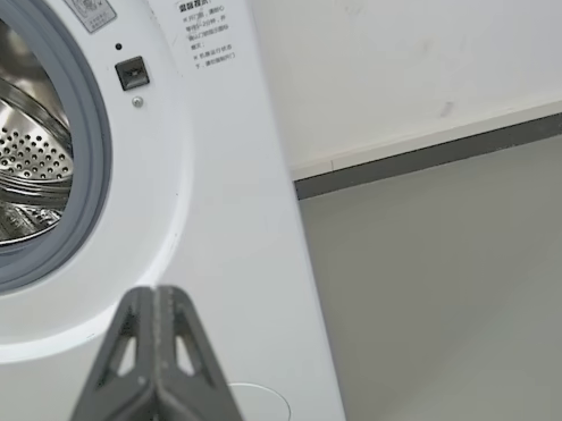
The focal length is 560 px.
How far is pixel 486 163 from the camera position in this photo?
3.744 ft

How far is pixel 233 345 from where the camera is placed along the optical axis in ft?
1.85

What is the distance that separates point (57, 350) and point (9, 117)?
0.43m

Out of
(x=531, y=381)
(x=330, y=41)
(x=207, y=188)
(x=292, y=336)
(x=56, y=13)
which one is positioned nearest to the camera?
(x=56, y=13)

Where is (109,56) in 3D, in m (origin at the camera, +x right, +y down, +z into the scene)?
(-0.132, -0.120, 0.428)

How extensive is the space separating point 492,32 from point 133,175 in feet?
2.58

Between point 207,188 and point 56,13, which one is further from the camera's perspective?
point 207,188

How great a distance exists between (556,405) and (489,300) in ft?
0.61

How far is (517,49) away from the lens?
3.545 feet

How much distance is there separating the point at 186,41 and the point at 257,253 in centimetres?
19.3

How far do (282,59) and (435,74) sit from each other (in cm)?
26.7

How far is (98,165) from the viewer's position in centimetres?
46.9

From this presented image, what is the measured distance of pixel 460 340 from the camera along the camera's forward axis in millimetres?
795

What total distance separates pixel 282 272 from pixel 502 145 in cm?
76.8

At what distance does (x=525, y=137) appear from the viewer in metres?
1.16

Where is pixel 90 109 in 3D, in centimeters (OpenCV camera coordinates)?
(-15.4, -8.4, 44.4)

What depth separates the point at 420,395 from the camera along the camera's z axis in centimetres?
73.0

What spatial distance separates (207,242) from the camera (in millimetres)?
498

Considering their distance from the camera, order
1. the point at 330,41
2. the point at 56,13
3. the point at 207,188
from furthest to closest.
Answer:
the point at 330,41, the point at 207,188, the point at 56,13

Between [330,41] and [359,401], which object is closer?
[359,401]

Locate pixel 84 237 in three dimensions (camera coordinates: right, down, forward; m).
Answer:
(-0.184, 0.024, 0.506)

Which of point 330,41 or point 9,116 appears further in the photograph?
point 330,41

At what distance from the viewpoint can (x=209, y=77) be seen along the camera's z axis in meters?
0.43
